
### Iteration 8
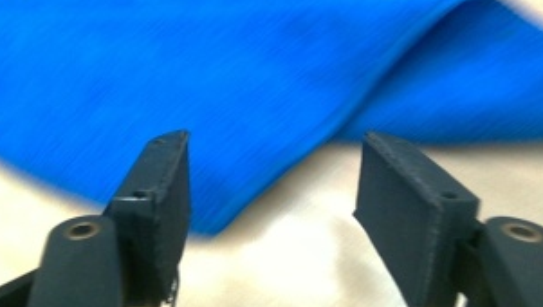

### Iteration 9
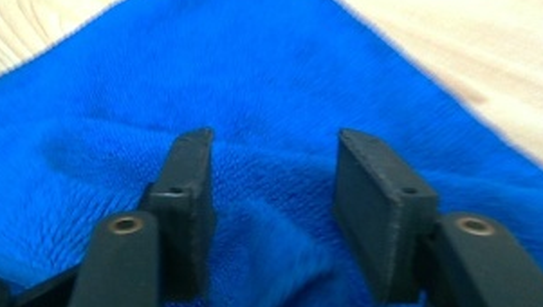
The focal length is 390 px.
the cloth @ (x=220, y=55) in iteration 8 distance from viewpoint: 6.9 in
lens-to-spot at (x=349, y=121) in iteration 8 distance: 6.2 in
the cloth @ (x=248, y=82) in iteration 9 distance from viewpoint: 5.9 in
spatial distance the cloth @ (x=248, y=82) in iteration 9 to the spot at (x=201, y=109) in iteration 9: 0.8 in
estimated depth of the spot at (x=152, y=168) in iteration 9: 4.6 in
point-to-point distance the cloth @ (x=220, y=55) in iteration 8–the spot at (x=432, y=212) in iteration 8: 5.0 in
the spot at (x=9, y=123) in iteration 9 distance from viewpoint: 5.5 in
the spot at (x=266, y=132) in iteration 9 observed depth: 5.5 in
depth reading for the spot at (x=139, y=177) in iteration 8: 3.0 in
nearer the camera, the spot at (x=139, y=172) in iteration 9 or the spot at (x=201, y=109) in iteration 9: the spot at (x=139, y=172) in iteration 9
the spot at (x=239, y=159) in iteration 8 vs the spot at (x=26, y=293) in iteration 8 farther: the spot at (x=239, y=159) in iteration 8
